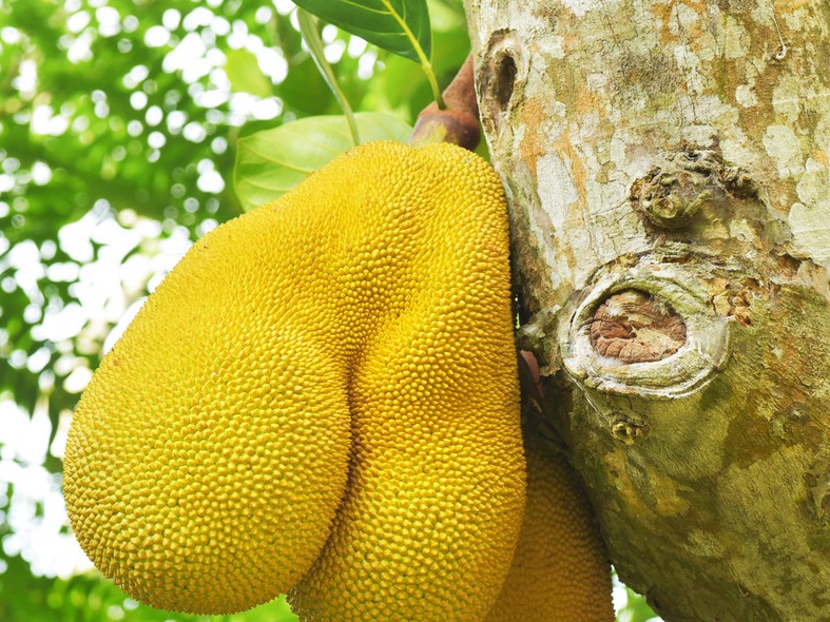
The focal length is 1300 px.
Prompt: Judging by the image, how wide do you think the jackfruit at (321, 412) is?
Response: roughly 289 mm

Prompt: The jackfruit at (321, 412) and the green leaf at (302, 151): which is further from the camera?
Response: the green leaf

